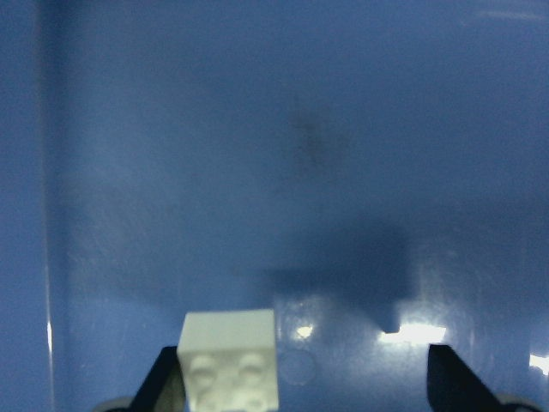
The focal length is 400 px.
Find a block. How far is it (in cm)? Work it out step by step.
Position in the image: (226, 348)
Edges: (180, 363), (276, 360)
Span in pixels = sqrt((276 - 180)^2 + (363 - 360)^2) = 96 px
Actual span: about 3.2 cm
Distance = focal length * actual span / span in pixels = 400 * 3.2 / 96 = 13.3 cm
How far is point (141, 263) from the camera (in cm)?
16.8
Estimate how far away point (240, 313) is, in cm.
14.7
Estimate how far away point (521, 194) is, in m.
0.163
